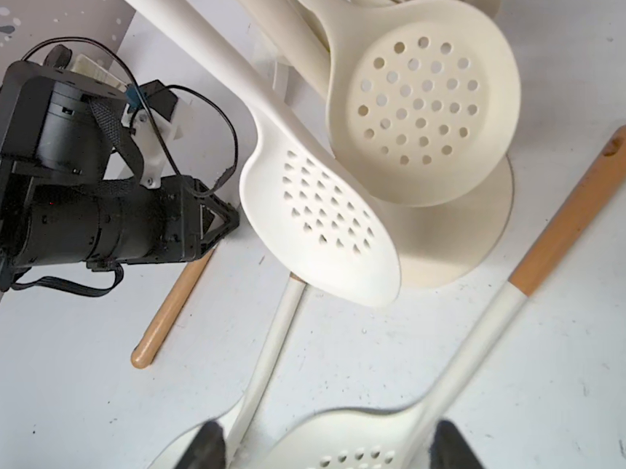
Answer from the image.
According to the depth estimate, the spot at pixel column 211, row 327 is 473 mm from the camera.
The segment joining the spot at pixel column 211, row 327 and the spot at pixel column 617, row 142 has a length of 360 mm.
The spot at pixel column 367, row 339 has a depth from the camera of 385 mm.
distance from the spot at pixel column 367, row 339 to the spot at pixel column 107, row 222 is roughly 207 mm
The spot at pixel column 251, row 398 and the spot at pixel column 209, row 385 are 57 mm apart.
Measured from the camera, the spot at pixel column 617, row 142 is 312 mm away.
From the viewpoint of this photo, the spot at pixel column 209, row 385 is 453 mm away.
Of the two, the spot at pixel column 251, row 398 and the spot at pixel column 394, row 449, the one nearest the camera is the spot at pixel column 394, row 449.
